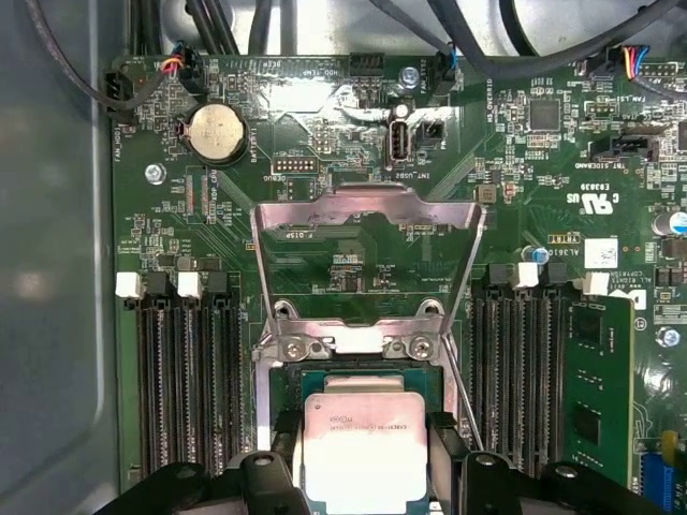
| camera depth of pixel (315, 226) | 6.3 inches |
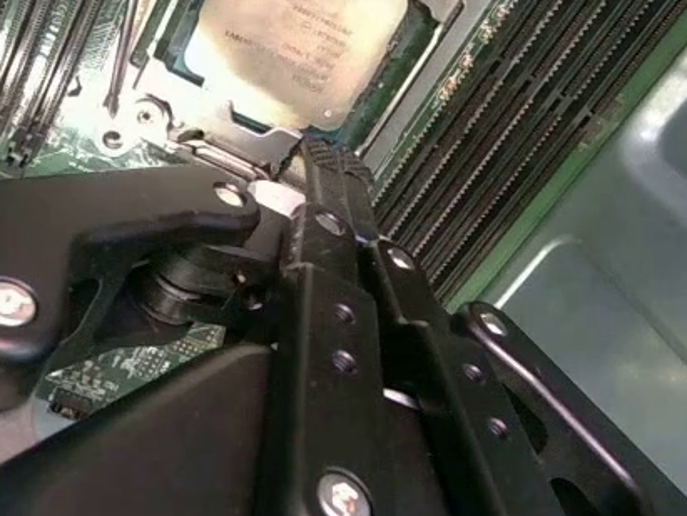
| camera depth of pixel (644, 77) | 7.1 inches |
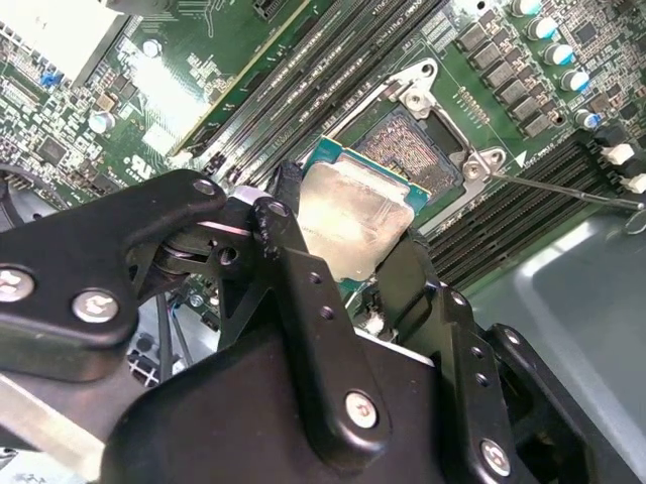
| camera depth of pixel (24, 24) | 6.7 inches |
